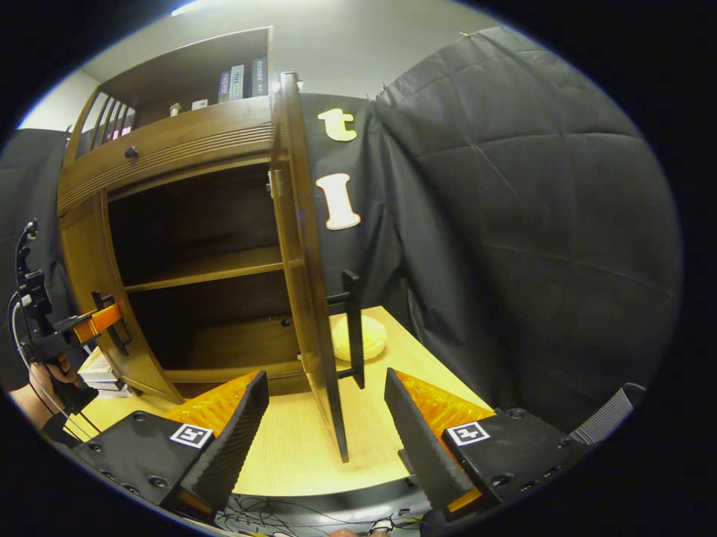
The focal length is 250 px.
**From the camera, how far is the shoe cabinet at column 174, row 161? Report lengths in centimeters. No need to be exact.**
28 centimeters

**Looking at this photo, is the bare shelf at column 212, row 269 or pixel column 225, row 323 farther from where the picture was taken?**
Pixel column 225, row 323

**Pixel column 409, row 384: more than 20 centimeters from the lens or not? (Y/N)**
N

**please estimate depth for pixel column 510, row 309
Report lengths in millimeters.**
664 millimeters

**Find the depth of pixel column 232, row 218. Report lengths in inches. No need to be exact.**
25 inches

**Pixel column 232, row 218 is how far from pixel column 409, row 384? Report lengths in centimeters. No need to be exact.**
70 centimeters

